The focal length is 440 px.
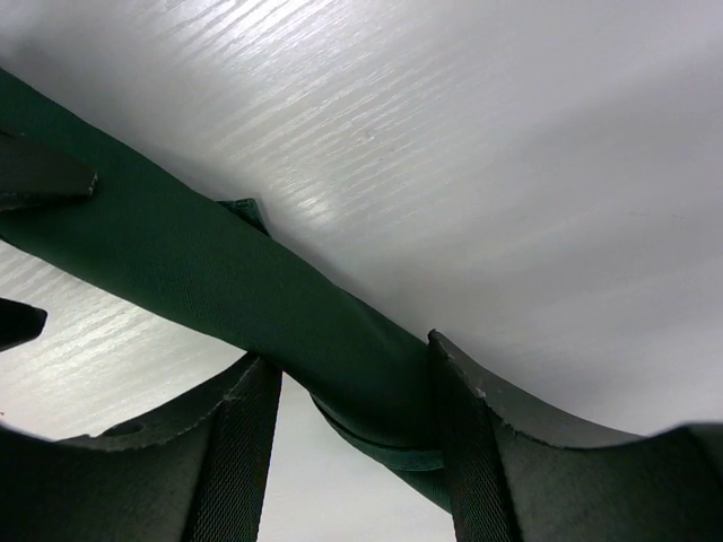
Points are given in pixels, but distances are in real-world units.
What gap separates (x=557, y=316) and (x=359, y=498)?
12.2 cm

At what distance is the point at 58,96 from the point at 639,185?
181mm

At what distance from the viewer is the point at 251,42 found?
12.5 centimetres

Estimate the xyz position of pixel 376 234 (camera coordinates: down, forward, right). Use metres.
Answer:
(-0.012, 0.144, 0.006)

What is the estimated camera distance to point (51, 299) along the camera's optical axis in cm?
18.1

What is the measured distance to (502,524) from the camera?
0.072 meters

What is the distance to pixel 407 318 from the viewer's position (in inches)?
6.10

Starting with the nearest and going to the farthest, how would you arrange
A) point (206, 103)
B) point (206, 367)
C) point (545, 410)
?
point (545, 410) < point (206, 103) < point (206, 367)

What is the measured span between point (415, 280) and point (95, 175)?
10.2 centimetres

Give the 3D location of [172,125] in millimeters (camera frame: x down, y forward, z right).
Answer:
(-47, 140, -60)

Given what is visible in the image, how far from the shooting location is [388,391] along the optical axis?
0.134 metres

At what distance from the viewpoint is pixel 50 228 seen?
129mm

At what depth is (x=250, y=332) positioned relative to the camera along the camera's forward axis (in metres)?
0.134

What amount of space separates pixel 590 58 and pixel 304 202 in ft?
0.293

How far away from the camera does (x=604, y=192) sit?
126 mm

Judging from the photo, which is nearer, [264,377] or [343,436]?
[264,377]

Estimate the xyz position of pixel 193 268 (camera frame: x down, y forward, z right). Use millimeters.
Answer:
(-1, 136, -51)

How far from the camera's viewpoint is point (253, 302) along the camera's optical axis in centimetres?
13.4

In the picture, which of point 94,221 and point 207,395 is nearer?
point 207,395

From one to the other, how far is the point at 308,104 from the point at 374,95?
0.064ft

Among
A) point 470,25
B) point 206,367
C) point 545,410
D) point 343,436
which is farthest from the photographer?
point 206,367

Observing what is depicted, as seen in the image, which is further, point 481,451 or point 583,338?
point 583,338

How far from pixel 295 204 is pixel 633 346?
0.121 meters
